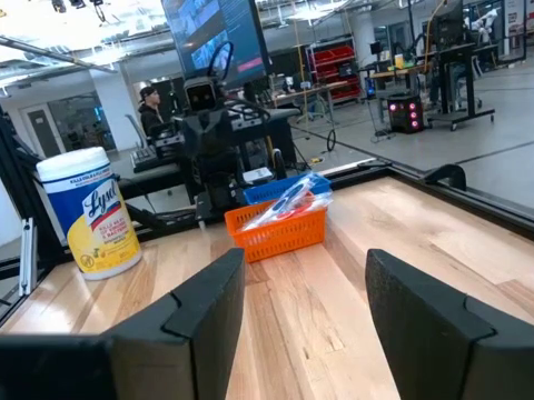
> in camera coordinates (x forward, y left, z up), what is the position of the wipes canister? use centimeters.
(55.7, 30.1, 3.4)
